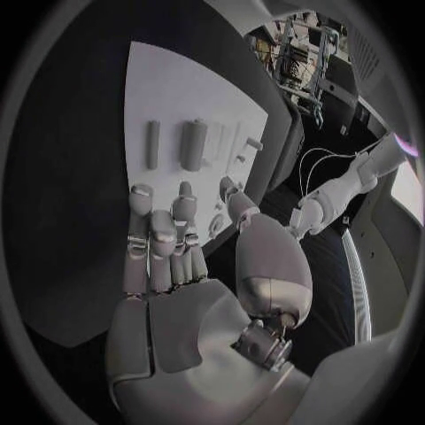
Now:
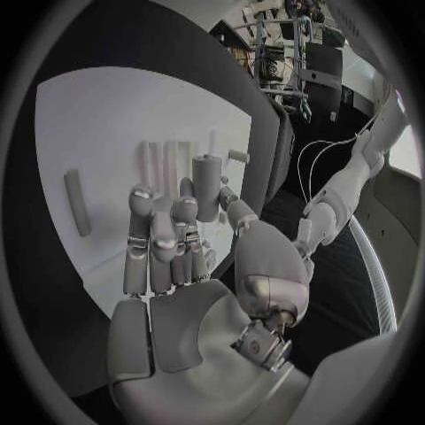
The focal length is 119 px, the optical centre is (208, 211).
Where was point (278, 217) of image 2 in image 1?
[276, 209]
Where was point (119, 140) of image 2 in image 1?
[184, 111]
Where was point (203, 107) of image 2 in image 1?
[236, 102]
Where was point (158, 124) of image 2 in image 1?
[208, 107]
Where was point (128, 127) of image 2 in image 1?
[192, 104]
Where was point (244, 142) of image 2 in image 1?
[259, 133]
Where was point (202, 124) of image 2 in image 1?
[234, 114]
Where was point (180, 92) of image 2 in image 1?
[225, 89]
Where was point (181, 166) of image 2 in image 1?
[216, 140]
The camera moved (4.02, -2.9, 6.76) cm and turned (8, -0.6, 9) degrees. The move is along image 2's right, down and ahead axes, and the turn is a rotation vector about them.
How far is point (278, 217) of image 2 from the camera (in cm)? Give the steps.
Same point in image 1: (276, 209)
Lens distortion: too large to triangulate
Depth ≈ 183.3 cm
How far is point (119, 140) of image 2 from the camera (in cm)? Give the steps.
Same point in image 1: (184, 111)
Lens distortion: too large to triangulate
Depth ≈ 8.9 cm
